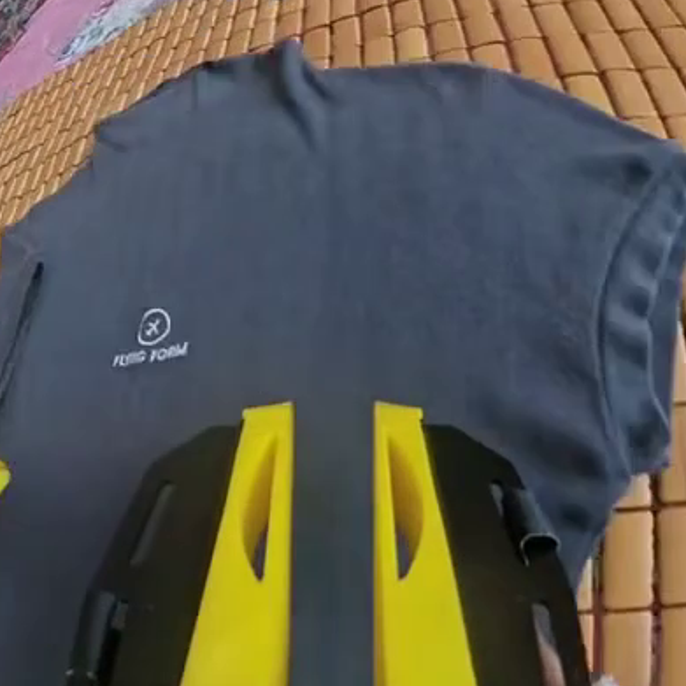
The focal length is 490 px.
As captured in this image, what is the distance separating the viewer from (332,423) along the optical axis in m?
0.244

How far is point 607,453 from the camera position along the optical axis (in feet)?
0.605

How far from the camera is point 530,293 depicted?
22.7 centimetres

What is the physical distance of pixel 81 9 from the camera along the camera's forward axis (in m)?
0.705

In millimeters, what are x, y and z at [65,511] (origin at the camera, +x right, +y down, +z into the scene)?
(-188, 109, 287)

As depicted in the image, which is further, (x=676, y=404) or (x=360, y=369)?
(x=360, y=369)

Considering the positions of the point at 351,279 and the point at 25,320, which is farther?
the point at 25,320

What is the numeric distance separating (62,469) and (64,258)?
0.195 metres

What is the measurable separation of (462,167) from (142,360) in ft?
0.770

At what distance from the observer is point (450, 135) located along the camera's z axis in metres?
0.279

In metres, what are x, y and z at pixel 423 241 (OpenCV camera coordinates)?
(0.043, -0.055, 0.262)

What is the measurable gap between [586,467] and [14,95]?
0.927 metres

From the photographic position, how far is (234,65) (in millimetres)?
387

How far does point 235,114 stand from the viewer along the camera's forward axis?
0.364 meters

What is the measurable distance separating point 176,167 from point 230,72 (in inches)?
3.90

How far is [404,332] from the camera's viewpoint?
9.74 inches

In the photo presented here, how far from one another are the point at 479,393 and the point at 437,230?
94 millimetres

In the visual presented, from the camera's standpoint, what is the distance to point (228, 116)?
0.367 meters

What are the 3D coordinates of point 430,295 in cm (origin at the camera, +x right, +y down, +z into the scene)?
(4.4, -2.5, 24.9)

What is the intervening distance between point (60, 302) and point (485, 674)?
420 millimetres

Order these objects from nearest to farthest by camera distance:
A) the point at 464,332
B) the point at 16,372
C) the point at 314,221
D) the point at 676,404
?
1. the point at 676,404
2. the point at 464,332
3. the point at 314,221
4. the point at 16,372

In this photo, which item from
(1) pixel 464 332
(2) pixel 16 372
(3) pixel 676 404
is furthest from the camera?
(2) pixel 16 372

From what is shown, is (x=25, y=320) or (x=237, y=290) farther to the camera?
(x=25, y=320)
